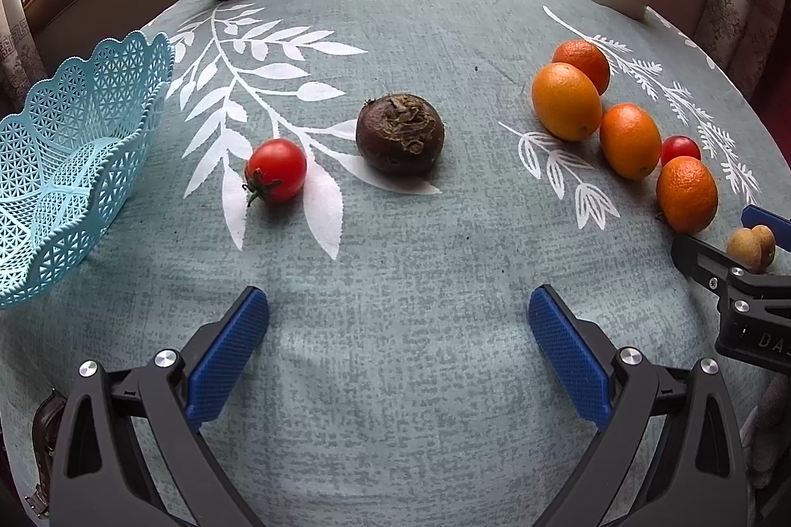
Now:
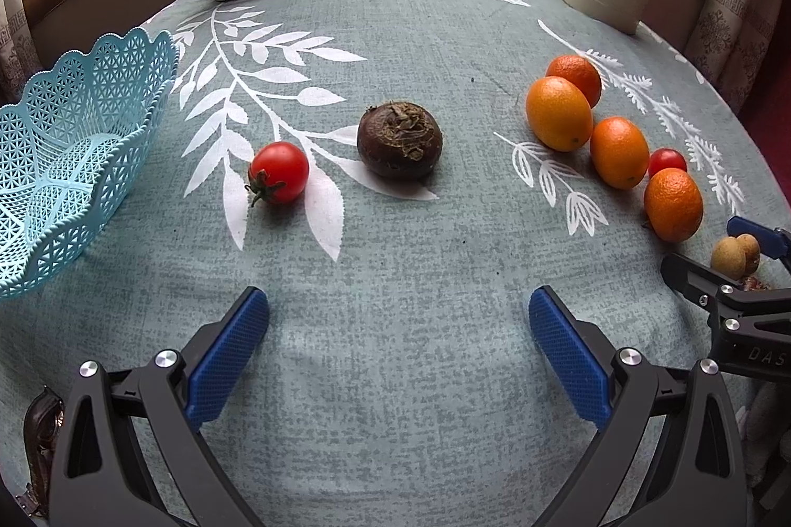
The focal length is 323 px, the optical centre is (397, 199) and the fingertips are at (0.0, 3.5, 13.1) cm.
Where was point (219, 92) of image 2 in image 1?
[219, 91]
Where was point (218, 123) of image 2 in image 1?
[218, 122]
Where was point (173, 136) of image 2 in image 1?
[174, 137]
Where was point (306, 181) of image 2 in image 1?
[304, 178]
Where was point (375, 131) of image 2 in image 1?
[373, 125]
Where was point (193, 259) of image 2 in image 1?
[192, 260]
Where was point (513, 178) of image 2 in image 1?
[519, 170]
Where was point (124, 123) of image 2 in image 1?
[126, 126]
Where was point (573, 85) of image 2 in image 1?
[580, 71]
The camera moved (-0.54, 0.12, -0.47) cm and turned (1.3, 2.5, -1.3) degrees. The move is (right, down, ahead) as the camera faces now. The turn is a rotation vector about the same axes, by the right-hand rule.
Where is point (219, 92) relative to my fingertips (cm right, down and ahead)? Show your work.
In image 1: (219, 91)
Lens distortion: large, but it mostly cancels out here
Without the rotation = (219, 91) rotated by (-1.3, -2.5, 1.3) degrees = (204, 92)
Disparity in x = 204 - 219 = -15 px
Pixels from centre = 204 - 397 = -193 px
Depth = (focal length * move right - pixels from centre * move ahead) / disparity = (323 * (-0.54) - (-193) * (-0.47)) / (-15) = (-174.42 - 90.71) / (-15) = -265.13 / (-15) = 17.7 cm
Right of the camera: about -11.4 cm
Down from the camera: about -6.9 cm
Offset = (right, down, depth) - fingertips = (-11.4, -6.9, 17.7) - (0.0, 3.5, 13.1) = (-11.4, -10.4, 4.6) cm
Between the fingers? no
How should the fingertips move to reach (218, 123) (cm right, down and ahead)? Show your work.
In image 1: (218, 122)
Lens distortion: large, but it mostly cancels out here
Without the rotation = (218, 122) rotated by (-1.3, -2.5, 1.3) degrees = (202, 124)
Disparity in x = 202 - 218 = -16 px
Pixels from centre = 202 - 397 = -195 px
Depth = (focal length * move right - pixels from centre * move ahead) / disparity = (323 * (-0.54) - (-195) * (-0.47)) / (-16) = (-174.42 - 91.65) / (-16) = -266.07 / (-16) = 16.6 cm
Right of the camera: about -10.5 cm
Down from the camera: about -4.5 cm
Offset = (right, down, depth) - fingertips = (-10.5, -4.5, 16.6) - (0.0, 3.5, 13.1) = (-10.5, -8.0, 3.5) cm
Between the fingers? no
